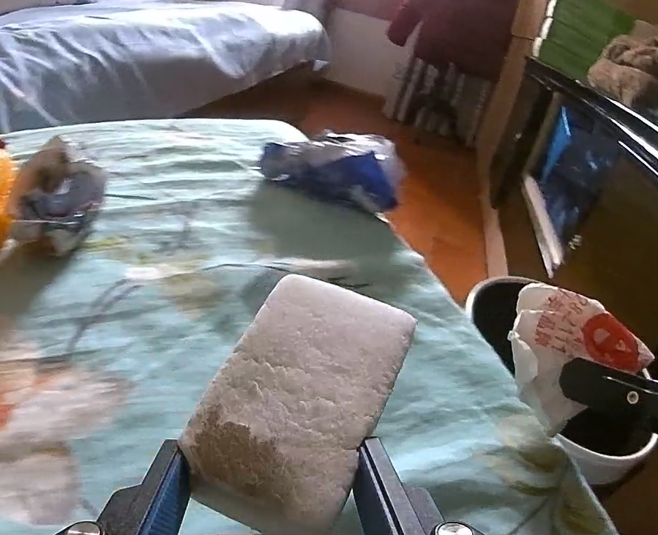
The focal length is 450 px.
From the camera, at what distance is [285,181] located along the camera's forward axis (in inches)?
12.88

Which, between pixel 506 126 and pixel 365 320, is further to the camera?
pixel 506 126

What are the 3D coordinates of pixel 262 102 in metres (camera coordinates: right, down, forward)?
(-0.198, -0.534, 1.379)

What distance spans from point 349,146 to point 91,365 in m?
0.22

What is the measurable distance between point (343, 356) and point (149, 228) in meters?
0.18

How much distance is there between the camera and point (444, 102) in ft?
7.69

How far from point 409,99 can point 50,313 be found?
247.0 cm

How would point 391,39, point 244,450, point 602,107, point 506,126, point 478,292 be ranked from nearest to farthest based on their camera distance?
point 244,450 < point 478,292 < point 602,107 < point 506,126 < point 391,39

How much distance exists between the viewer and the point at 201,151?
0.36m

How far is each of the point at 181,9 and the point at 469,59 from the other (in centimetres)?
152.2

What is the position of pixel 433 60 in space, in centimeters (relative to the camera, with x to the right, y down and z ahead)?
(54.3, -104.4, 206.6)

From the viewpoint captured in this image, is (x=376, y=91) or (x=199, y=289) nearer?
(x=199, y=289)

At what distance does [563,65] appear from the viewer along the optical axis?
1320 millimetres

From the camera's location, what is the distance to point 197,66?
874mm

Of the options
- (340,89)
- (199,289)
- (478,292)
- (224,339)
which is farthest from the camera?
(340,89)

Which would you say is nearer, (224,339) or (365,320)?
(365,320)

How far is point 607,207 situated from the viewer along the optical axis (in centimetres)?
60.1

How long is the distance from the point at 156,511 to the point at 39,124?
0.61m

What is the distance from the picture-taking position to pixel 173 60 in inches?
30.87

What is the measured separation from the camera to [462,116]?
237.4 cm

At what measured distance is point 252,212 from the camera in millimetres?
294

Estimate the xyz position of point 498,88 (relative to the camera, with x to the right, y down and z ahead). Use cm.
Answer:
(84.3, -89.2, 199.2)

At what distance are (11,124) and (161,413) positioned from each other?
1.681 ft
